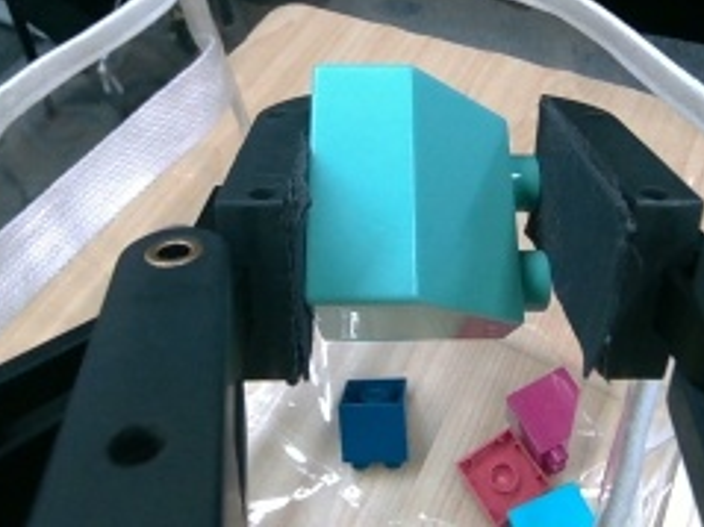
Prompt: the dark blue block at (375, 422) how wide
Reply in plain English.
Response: That'd be about 1.2 inches.

